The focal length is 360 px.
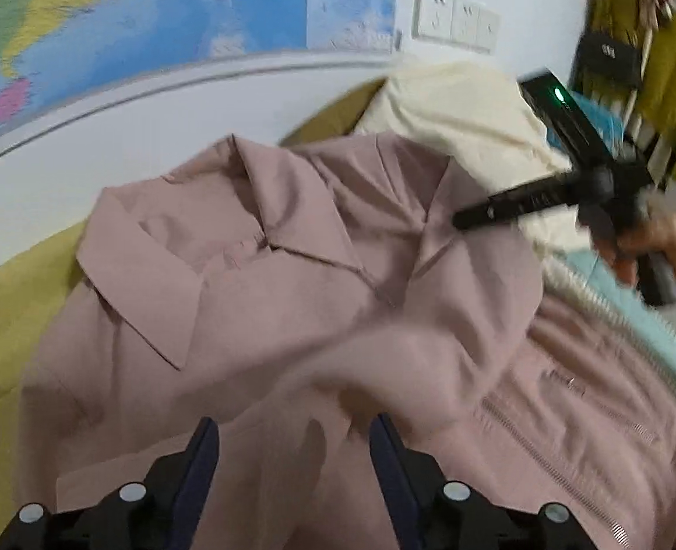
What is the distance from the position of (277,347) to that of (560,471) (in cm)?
24.6

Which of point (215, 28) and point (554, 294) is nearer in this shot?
point (215, 28)

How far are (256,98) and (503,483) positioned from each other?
0.389 metres

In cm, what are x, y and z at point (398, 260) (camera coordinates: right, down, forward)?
(5.3, -1.3, 31.8)

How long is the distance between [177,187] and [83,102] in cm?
12.6

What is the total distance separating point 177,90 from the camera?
0.261 meters

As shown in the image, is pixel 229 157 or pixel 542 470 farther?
pixel 229 157

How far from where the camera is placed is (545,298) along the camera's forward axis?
0.364 meters

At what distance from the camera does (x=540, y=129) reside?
450mm

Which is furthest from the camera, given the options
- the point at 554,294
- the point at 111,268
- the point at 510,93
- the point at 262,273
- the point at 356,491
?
the point at 510,93

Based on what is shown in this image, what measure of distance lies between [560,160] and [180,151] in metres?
0.485

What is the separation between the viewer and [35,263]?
237mm

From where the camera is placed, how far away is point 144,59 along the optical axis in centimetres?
22.4

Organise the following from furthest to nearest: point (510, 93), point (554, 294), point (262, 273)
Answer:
1. point (510, 93)
2. point (554, 294)
3. point (262, 273)

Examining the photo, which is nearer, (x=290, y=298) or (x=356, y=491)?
(x=356, y=491)

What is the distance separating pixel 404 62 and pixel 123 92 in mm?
340

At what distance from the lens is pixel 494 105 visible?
0.429 m

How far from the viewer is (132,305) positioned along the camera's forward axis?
0.767 feet

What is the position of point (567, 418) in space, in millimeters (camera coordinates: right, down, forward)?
(206, 112, 255)

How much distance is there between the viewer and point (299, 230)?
0.316 meters

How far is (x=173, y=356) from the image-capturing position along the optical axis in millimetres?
227

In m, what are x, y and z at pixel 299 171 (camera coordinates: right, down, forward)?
(-0.033, -0.095, 0.323)

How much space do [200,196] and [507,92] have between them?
0.468 meters
